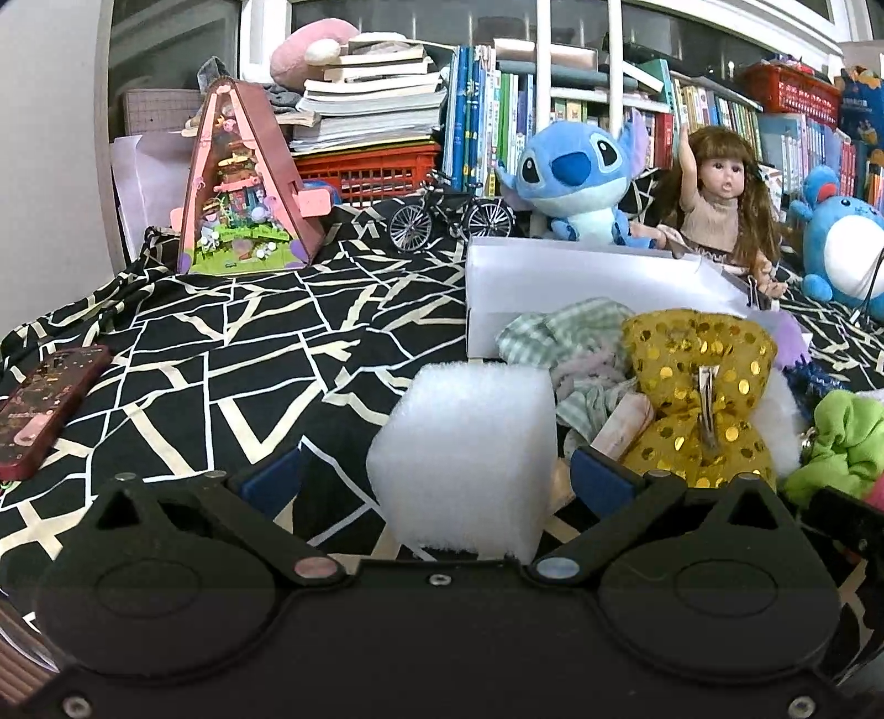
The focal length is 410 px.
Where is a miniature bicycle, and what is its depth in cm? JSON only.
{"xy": [477, 215], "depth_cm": 54.8}
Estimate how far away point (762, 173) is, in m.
0.415
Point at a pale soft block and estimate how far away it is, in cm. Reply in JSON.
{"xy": [462, 460], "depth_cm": 12.6}
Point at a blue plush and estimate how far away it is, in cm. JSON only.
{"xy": [575, 173], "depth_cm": 43.3}
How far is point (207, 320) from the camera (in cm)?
33.8
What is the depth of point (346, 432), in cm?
20.4
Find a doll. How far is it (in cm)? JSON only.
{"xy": [716, 198], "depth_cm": 45.6}
